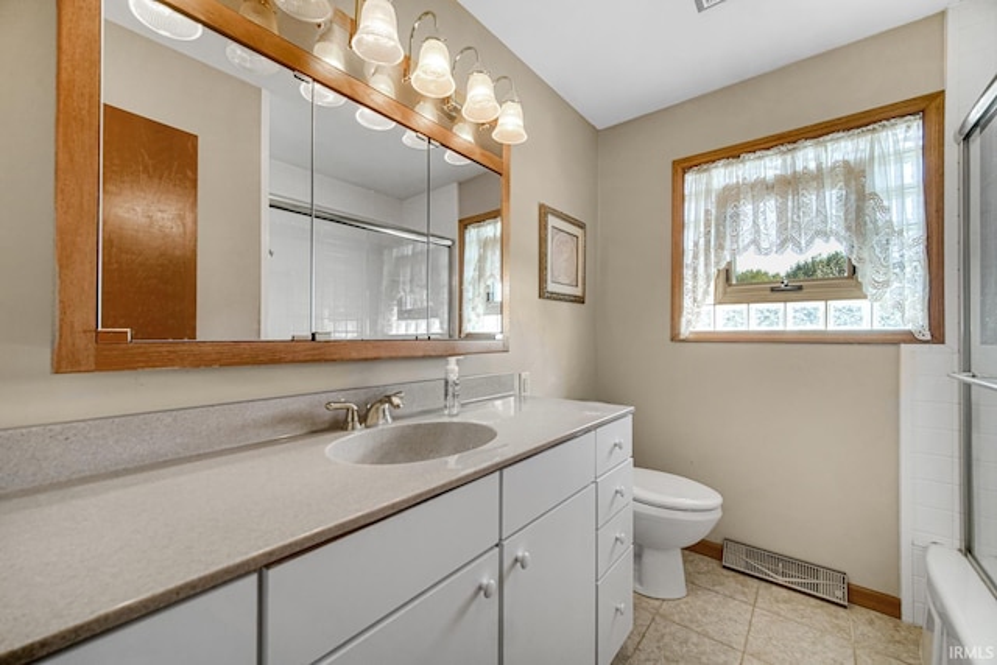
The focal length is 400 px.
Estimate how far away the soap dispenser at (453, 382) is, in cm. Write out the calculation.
Edge pixels: (452, 356), (452, 415)
Real span ≈ 20.9 cm
Apparent span = 415 − 356 = 59 px
Depth = focal length × real span ÷ apparent span = 400 × 20.9 ÷ 59 = 141.7 cm
